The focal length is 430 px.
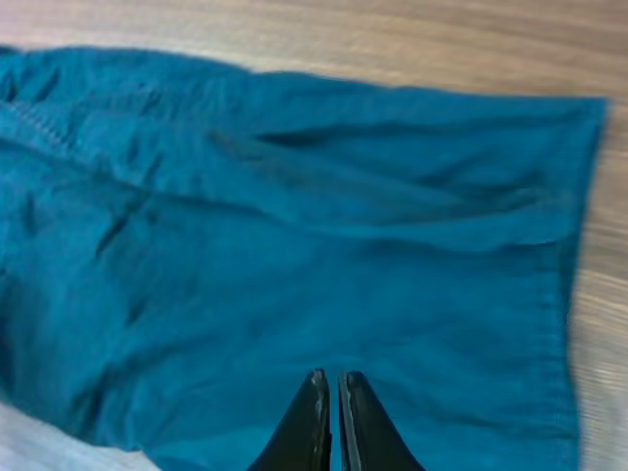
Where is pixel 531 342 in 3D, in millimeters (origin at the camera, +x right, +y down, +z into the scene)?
(122, 60, 229)

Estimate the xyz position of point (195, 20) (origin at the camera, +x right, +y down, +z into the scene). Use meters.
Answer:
(-0.093, -0.170, 0.340)

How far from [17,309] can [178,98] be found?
0.650 ft

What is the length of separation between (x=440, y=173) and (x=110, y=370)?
255 mm

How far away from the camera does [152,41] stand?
13.74 inches

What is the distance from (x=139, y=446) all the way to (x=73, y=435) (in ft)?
0.167

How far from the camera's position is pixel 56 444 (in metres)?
0.305

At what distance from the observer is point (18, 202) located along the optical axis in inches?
13.59

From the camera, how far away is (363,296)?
0.856 ft

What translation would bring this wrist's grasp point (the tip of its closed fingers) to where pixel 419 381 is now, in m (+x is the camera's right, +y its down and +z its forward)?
(0.055, 0.050, 0.149)

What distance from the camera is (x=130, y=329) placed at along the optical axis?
297 millimetres

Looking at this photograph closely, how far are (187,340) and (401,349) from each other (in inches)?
5.51

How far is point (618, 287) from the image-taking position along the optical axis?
0.221 meters

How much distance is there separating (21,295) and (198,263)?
0.147 metres

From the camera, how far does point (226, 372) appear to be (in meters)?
0.277

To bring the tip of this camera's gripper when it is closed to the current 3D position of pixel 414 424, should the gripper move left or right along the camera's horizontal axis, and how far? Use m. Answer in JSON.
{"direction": "right", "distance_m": 0.051}

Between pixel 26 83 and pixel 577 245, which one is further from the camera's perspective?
pixel 26 83

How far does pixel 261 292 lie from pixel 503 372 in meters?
0.154

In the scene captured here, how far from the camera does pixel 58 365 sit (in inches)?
12.17

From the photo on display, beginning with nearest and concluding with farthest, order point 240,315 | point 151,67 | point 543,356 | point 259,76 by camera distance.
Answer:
point 543,356, point 240,315, point 259,76, point 151,67

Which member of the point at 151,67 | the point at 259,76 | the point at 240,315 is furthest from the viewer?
the point at 151,67

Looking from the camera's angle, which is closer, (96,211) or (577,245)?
(577,245)

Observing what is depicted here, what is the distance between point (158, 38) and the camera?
0.348m

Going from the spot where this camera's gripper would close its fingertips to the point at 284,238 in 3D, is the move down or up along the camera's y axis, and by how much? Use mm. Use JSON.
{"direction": "up", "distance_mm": 32}

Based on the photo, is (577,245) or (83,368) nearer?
(577,245)

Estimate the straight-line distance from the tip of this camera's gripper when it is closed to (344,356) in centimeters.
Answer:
16.8

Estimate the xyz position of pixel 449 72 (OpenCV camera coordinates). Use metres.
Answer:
(0.088, -0.106, 0.270)
